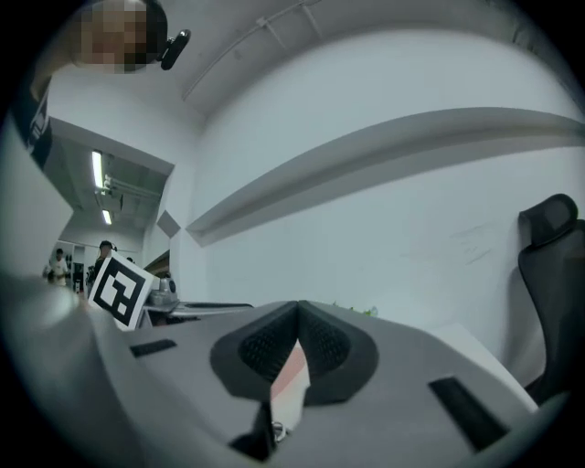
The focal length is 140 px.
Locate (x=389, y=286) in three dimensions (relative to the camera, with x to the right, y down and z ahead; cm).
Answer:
(33.9, 19.9, 42.3)

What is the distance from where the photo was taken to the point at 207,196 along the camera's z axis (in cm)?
83.6

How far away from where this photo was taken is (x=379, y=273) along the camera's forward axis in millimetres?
449

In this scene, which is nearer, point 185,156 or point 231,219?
point 231,219

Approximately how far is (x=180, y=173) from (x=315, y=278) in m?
1.418

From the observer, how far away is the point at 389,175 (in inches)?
18.94

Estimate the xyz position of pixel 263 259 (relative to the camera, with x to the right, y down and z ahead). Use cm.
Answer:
(-17.2, 14.6, 71.0)

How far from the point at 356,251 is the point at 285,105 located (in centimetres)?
85.3

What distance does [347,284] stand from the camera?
497mm

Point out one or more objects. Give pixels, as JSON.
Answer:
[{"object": "pink box", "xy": [291, 370]}, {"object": "marker cube", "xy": [122, 291]}, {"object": "black chair", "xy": [553, 266]}]

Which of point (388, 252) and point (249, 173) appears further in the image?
point (249, 173)

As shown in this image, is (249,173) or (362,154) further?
(249,173)

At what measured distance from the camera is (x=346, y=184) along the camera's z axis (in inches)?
22.19

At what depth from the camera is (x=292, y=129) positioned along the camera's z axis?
55.5 cm

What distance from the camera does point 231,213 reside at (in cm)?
89.3

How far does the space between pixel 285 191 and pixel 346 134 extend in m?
0.400

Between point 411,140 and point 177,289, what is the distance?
1.770m

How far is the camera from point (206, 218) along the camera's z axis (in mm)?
882
